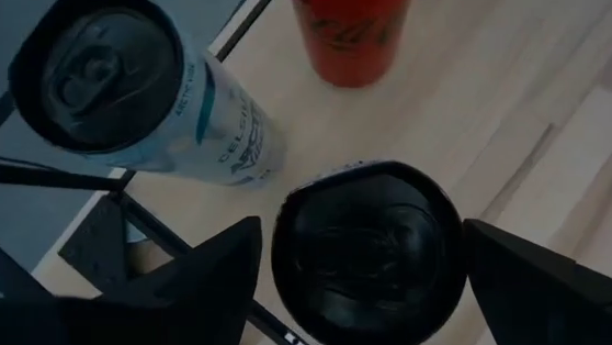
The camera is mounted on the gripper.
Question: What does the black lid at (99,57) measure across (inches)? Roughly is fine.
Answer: Something like 2 inches.

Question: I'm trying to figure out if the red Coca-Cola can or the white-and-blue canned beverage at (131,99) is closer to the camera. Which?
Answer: The nearer one is the white-and-blue canned beverage.

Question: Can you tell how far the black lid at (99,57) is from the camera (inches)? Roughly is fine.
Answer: It's about 4 inches away.

